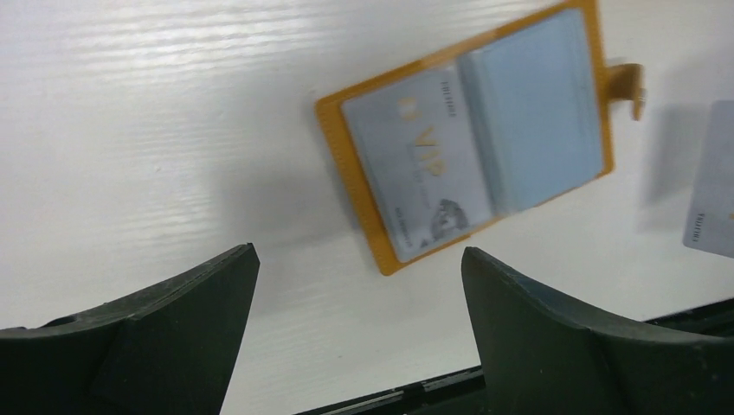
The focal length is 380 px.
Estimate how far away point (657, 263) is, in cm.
27.5
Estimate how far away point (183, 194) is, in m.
0.181
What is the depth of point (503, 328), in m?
0.103
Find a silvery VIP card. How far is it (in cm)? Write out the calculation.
Pixel: (416, 165)
Opposite edges: (396, 82), (453, 240)
Size in pixels = √((453 - 396)² + (240 - 82)²) = 168 px
True size ≈ 9.2 cm
Distance from the camera = focal length · true size / size in pixels = 380 · 9.2 / 168 = 20.8 cm
